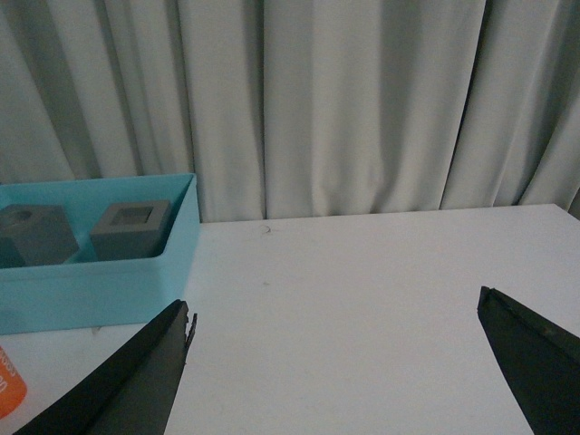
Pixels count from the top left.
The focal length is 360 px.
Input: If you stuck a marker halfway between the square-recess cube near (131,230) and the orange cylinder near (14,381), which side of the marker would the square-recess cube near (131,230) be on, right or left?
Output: right
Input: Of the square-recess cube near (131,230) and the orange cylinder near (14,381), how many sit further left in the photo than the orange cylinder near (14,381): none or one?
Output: none
